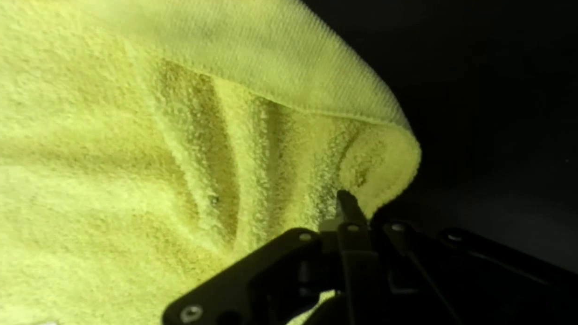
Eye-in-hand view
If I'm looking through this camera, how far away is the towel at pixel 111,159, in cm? 18.4 centimetres
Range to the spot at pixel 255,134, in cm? 16.4 centimetres
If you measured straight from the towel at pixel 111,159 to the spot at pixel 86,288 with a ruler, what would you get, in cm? 8.3 centimetres
